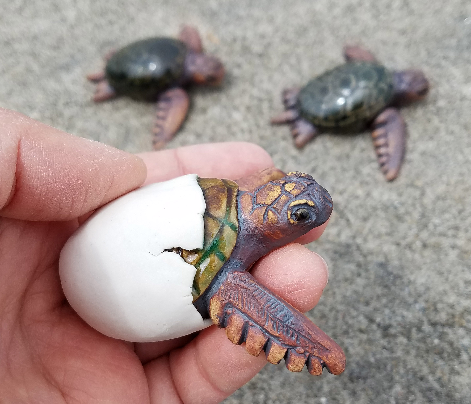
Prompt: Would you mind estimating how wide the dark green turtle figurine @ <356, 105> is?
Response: In reality, the dark green turtle figurine @ <356, 105> is 5.5 centimeters wide.

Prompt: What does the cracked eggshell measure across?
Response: Measured across, the cracked eggshell comes to 4.3 centimeters.

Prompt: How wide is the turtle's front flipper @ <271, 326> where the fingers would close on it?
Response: The turtle's front flipper @ <271, 326> is roughly 1.5 centimeters across.

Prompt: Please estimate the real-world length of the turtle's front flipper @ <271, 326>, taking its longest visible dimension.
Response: Measured along its longest side, the turtle's front flipper @ <271, 326> is about 3.6 centimeters.

